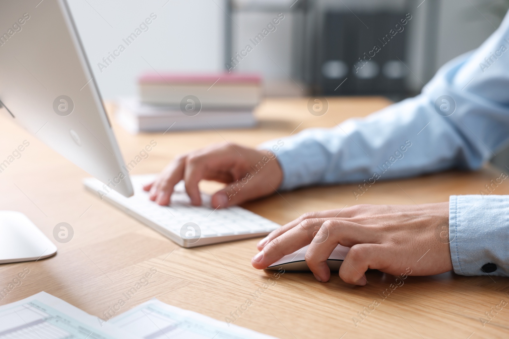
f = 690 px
The longest side of the white book at (177, 119) is approximately twenty-four centimetres.
The longest visible dimension of the pink book cover is twenty-one centimetres.
Comparing how far the white keyboard and the computer mouse are from the camera, the farther is the white keyboard.
